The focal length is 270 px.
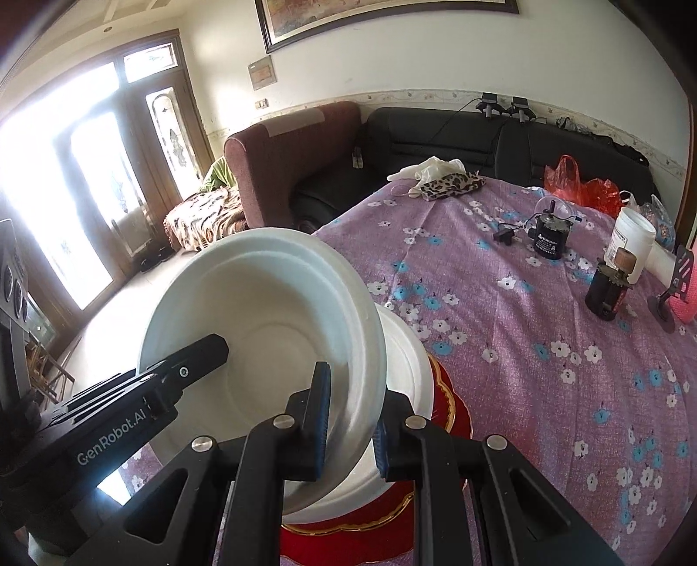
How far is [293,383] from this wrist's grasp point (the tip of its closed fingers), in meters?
0.042

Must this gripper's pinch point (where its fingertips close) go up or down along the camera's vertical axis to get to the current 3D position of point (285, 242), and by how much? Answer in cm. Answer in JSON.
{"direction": "up", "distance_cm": 6.5}

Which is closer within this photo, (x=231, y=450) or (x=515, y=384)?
(x=231, y=450)

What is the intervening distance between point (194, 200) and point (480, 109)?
2.430m

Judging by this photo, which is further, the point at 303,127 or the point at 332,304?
the point at 303,127

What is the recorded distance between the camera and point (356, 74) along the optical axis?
1353mm

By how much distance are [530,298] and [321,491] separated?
12.79 inches

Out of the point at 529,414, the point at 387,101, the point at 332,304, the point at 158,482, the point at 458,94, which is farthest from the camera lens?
the point at 387,101

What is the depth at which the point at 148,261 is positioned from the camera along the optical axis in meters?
2.216

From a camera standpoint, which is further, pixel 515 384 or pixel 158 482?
pixel 515 384

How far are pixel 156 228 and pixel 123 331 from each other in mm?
1345

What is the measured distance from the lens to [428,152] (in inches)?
49.95

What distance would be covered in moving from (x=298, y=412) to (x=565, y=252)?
0.471 meters

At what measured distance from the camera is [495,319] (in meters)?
0.273

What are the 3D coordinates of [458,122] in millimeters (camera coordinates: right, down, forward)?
(616, -957, 1108)

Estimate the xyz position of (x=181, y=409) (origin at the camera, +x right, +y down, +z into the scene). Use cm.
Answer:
(-9.6, 6.4, 12.7)

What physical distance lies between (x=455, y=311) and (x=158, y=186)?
10.268 feet

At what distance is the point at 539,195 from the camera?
46.1 centimetres

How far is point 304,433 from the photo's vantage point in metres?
0.075

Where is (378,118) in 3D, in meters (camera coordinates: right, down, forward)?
(0.211, -1.124, 1.363)

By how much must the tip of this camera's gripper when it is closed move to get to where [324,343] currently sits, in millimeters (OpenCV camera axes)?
(-12, -13, 17)

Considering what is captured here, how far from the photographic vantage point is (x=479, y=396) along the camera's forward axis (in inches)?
8.50

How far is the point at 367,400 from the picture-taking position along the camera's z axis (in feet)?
0.280

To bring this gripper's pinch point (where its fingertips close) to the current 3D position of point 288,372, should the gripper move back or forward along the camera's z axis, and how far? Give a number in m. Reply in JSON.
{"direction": "forward", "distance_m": 0.027}

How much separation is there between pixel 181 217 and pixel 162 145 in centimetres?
116.9

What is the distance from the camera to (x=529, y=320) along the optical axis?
10.21 inches

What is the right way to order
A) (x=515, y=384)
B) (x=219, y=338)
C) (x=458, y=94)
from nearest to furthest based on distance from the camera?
(x=219, y=338), (x=515, y=384), (x=458, y=94)
